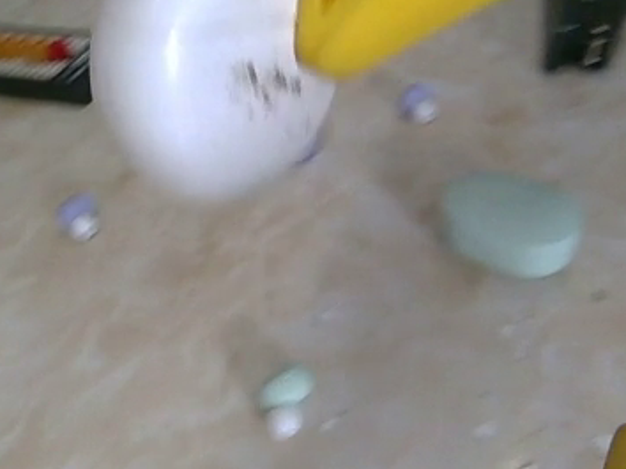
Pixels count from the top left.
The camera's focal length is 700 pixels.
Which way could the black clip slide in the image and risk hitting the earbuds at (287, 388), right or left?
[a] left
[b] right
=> [a] left
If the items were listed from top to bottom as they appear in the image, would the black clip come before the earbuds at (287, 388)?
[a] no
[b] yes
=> [b] yes
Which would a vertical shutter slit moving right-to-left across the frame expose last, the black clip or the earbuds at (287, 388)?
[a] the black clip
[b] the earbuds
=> [b] the earbuds
